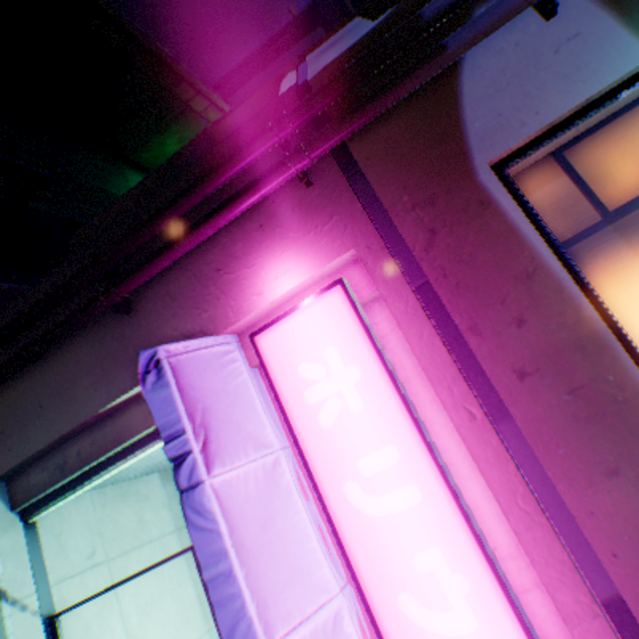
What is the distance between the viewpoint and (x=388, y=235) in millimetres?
4594

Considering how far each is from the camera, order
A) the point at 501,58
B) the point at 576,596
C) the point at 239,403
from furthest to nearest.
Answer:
1. the point at 239,403
2. the point at 501,58
3. the point at 576,596

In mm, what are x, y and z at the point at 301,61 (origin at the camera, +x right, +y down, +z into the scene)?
(-262, -3896, 7194)

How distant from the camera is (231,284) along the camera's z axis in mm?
5200

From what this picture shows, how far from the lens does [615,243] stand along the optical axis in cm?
446

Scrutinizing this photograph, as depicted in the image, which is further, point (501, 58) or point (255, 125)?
point (255, 125)

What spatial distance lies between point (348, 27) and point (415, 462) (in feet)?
18.7

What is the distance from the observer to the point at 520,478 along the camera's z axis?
4.08 meters

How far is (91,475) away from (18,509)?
3.99 ft

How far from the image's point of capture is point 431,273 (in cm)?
442

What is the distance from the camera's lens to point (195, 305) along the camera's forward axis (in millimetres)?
5357

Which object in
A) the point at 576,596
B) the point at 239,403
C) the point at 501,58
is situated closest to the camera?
the point at 576,596

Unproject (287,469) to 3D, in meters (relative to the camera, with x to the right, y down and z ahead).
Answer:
(-0.31, 1.36, 5.02)

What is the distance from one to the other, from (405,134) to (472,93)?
2.21 feet

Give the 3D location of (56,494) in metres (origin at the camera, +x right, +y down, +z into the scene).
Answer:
(-3.19, 2.07, 6.38)

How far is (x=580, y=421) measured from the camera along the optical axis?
394 centimetres

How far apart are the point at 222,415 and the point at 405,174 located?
112 inches

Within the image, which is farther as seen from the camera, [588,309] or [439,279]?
[439,279]

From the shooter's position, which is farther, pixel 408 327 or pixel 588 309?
pixel 408 327

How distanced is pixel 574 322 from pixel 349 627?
3.12 metres

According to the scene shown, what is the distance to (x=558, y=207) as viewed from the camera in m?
4.65

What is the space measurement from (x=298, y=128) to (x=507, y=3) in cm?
206

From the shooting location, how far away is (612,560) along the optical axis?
3834 millimetres
